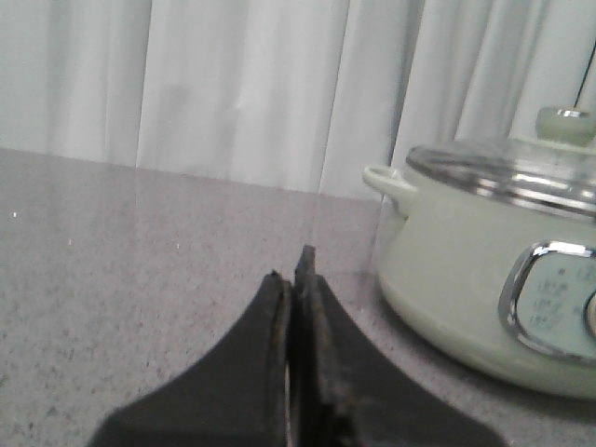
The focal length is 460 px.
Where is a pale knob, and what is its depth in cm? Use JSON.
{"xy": [567, 124], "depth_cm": 36.2}
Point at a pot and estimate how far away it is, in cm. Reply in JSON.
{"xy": [494, 280], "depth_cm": 30.9}
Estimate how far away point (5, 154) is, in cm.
77.0
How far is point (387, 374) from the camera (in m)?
0.074
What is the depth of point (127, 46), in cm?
72.4
